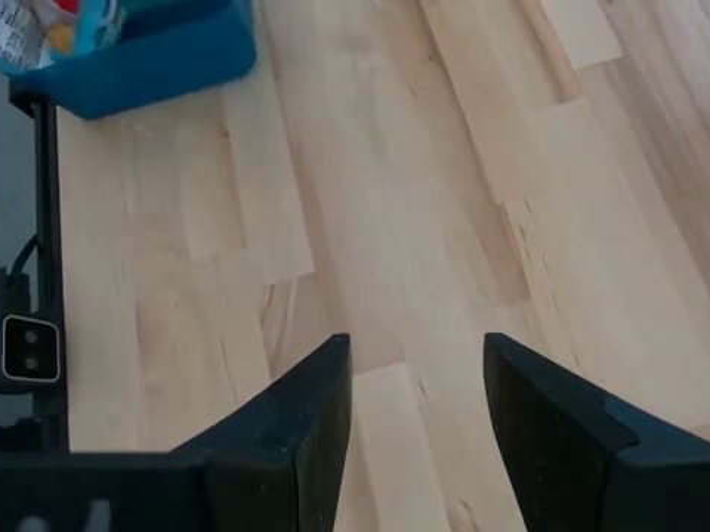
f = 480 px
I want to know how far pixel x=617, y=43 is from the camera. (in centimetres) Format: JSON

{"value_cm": 37.0}

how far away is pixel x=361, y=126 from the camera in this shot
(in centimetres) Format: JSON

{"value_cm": 38.3}

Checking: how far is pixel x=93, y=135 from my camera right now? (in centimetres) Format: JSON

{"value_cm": 42.4}

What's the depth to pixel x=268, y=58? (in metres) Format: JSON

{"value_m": 0.420}

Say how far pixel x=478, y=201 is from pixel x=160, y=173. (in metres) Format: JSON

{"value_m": 0.256}

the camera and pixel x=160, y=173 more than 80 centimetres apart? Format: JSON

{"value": false}

